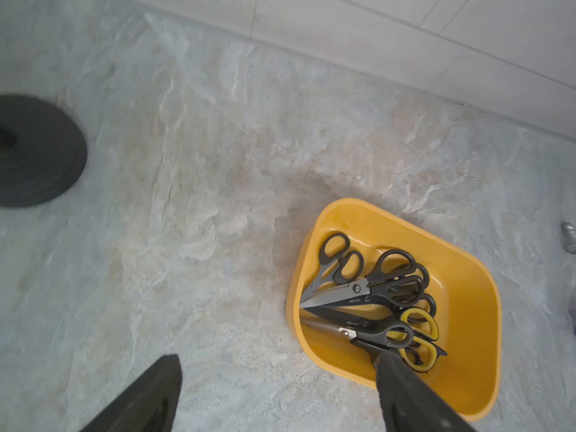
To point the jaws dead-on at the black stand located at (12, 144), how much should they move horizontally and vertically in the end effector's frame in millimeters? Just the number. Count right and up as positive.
(-247, 42)
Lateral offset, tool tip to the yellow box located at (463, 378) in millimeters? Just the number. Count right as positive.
207
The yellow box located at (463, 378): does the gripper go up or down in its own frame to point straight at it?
down
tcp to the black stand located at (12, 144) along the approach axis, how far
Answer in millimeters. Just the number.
173
